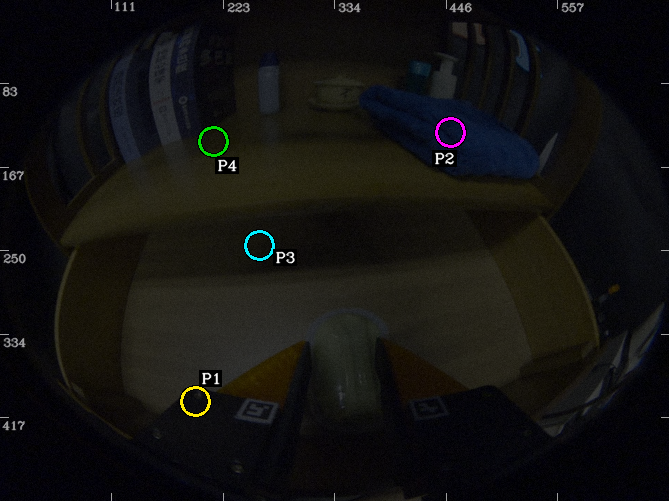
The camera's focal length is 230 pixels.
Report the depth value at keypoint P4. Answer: 20.4cm
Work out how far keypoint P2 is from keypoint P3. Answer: 22.6cm
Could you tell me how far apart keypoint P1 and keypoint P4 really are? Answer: 26.9cm
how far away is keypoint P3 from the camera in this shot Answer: 24.7cm
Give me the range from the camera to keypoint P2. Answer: 13.6cm
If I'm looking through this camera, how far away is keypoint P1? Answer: 5.5cm
